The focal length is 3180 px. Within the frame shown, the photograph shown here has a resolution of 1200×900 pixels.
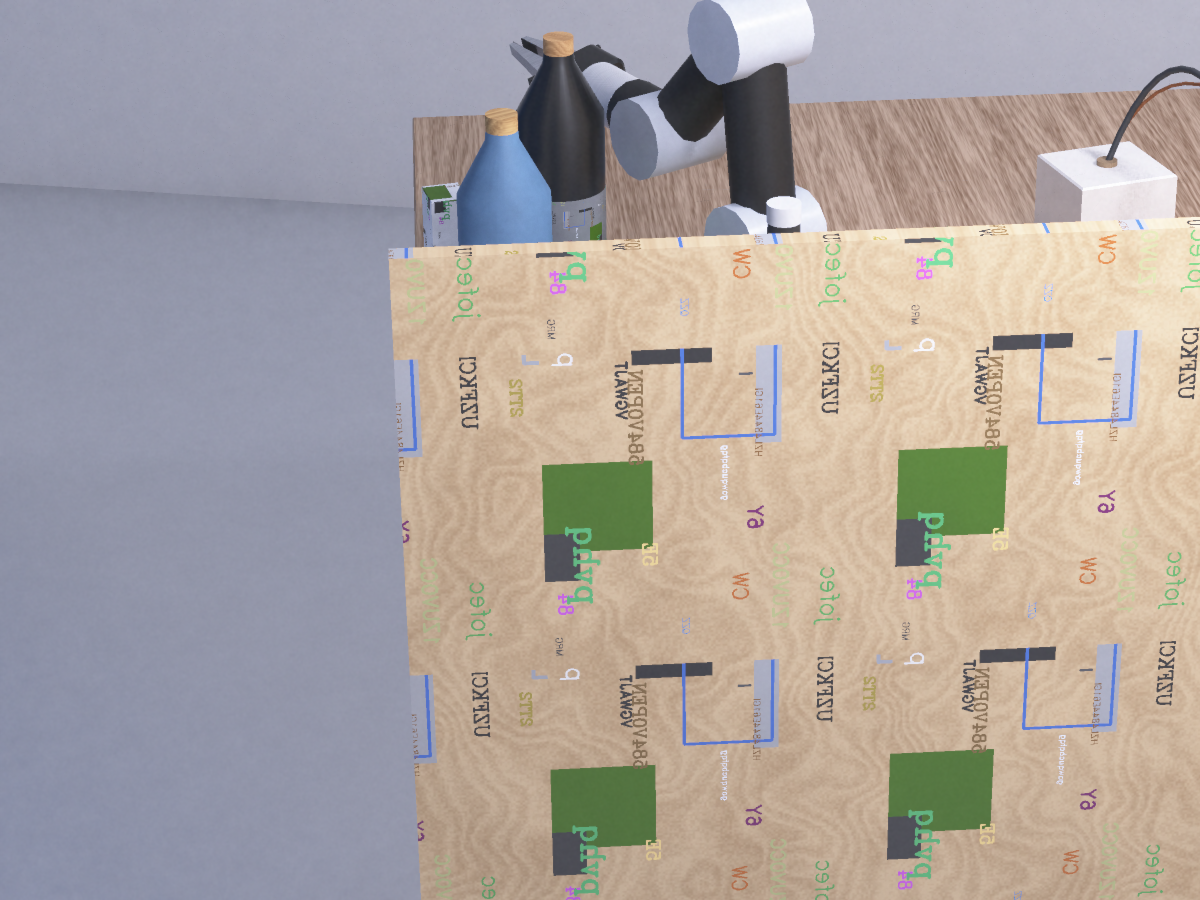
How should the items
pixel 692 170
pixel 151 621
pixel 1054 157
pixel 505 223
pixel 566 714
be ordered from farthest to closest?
pixel 151 621
pixel 692 170
pixel 1054 157
pixel 505 223
pixel 566 714

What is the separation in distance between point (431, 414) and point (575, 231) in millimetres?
765

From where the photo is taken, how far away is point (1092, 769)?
8.536 feet

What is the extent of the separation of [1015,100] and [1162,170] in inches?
21.23

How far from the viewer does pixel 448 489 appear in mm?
2451

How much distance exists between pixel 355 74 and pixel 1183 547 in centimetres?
314.2

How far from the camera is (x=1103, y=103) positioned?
3.797m

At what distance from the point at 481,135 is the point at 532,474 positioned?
1.347 meters

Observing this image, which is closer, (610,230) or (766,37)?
(766,37)

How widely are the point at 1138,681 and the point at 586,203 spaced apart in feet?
2.792

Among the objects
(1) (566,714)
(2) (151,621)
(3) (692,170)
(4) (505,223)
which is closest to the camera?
(1) (566,714)

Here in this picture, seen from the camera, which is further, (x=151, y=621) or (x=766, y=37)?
(x=151, y=621)

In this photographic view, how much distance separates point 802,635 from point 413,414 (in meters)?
0.365

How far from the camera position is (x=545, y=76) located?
3.110 m

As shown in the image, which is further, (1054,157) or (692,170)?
(692,170)

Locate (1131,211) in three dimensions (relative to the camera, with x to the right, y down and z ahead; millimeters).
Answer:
(548, -246, 3284)

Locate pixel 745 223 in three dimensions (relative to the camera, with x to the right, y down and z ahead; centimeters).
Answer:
(14.2, -22.0, 309.8)

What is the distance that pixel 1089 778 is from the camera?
8.548 ft

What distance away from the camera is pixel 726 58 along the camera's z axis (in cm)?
304.7

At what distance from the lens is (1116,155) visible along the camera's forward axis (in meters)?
3.334

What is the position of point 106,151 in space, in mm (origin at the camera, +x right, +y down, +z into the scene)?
(-868, -525, 5602)

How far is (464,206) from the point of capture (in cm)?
293.5

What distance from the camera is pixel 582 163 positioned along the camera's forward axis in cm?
312.8
